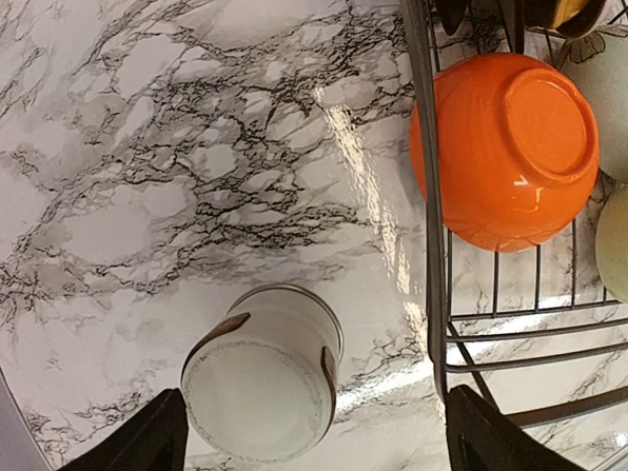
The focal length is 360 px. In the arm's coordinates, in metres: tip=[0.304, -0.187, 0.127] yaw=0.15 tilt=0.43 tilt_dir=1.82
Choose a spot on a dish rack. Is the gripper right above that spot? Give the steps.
Dish rack: at (422, 22)
Where the gripper would land: (321, 352)
Gap right in the picture ≈ 0.039 m
Gap up in the picture ≈ 0.123 m
Picture right, in the arm's axes = (cos(yaw), sin(yaw)) = (cos(0.15), sin(0.15)) = (0.989, 0.149)
Picture up, in the arm's axes = (-sin(yaw), cos(yaw)) = (-0.149, 0.989)
Move = gap right · picture right + gap up · picture up = 0.039 · (0.989, 0.149) + 0.123 · (-0.149, 0.989) = (0.020, 0.127) m
Goal = tip + move = (0.304, -0.187) + (0.020, 0.127) = (0.324, -0.060) m
Distance to move = √(0.020² + 0.127²) = 0.129 m
Lined up (within 0.02 m)? 0.129 ≥ 0.02, so no
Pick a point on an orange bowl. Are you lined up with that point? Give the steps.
Orange bowl: at (517, 128)
Where the gripper would land: (321, 352)
Gap right in the picture ≈ 0.089 m
Gap up in the picture ≈ 0.096 m
Picture right, in the arm's axes = (cos(yaw), sin(yaw)) = (cos(0.15), sin(0.15)) = (0.989, 0.149)
Picture up, in the arm's axes = (-sin(yaw), cos(yaw)) = (-0.149, 0.989)
Move = gap right · picture right + gap up · picture up = 0.089 · (0.989, 0.149) + 0.096 · (-0.149, 0.989) = (0.074, 0.108) m
Goal = tip + move = (0.304, -0.187) + (0.074, 0.108) = (0.378, -0.079) m
Distance to move = √(0.074² + 0.108²) = 0.131 m
Lined up (within 0.02 m)? 0.131 ≥ 0.02, so no
